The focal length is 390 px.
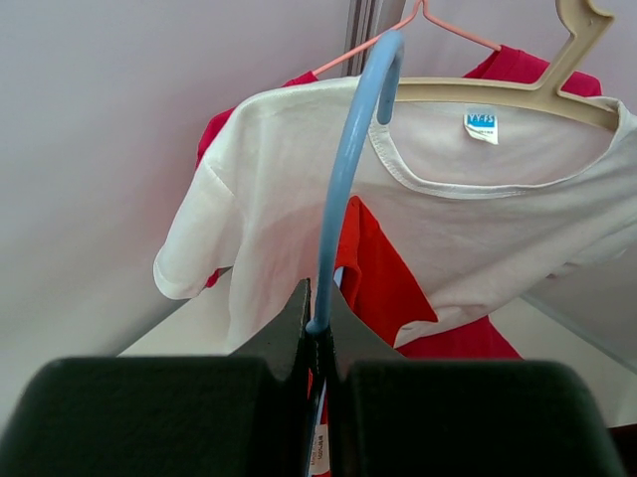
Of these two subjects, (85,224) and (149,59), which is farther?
(85,224)

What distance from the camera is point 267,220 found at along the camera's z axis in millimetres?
305

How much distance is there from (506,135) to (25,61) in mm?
369

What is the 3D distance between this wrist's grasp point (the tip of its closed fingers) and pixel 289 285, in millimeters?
225

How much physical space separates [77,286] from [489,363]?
20.88 inches

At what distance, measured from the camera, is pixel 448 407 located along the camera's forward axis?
0.104 ft

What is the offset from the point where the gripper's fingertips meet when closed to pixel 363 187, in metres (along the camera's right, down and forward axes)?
(0.035, -0.060, 0.154)

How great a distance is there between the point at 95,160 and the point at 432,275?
36.0cm

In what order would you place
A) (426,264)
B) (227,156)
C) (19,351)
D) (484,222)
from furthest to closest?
(19,351) → (426,264) → (484,222) → (227,156)

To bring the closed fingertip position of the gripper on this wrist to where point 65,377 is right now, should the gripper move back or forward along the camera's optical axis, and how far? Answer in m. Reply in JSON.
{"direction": "back", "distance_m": 0.116}

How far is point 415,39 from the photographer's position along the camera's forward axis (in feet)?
1.807

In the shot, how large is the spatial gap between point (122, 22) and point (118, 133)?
0.342 ft

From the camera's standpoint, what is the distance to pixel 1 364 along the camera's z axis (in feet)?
1.457

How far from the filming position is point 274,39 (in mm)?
482

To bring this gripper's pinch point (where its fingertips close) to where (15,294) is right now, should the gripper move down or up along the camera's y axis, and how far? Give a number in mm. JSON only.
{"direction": "down", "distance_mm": 38}

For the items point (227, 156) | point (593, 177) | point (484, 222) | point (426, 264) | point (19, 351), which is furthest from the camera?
point (19, 351)

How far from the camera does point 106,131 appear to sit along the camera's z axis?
1.228ft

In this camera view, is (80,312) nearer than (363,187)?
No

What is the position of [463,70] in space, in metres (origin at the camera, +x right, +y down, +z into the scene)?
(0.195, -0.237, 0.532)

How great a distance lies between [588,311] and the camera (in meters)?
0.629

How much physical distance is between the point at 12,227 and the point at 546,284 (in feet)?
2.413

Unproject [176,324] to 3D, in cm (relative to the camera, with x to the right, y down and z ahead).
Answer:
(-22.9, 13.1, 61.1)

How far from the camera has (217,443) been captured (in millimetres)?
30

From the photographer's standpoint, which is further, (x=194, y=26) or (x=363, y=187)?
(x=194, y=26)

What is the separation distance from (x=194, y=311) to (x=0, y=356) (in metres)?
0.248

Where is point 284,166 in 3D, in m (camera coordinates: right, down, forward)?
(-0.027, -0.054, 0.279)

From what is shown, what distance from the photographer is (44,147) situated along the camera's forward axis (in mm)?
337
